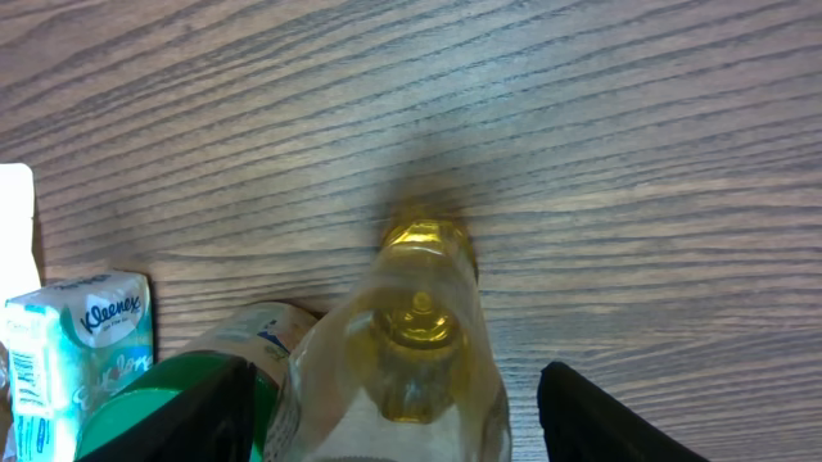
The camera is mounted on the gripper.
Prompt: What's the horizontal offset of the teal packet at pixel 78,335 from the tool tip in this view?
Response: Left: 0.133 metres.

Prompt: How far forward must the end effector still travel before its fingertips draw even with the green-lidded jar at pixel 258,335?
Response: 0.057 metres.

Prompt: Please say if the green-lidded jar at pixel 258,335 is on the left or right of the tool.
Response: Left.

Prompt: How much further along its pointing direction must the tool tip go to reach the level of the teal packet at pixel 78,335?
Response: 0.061 metres.

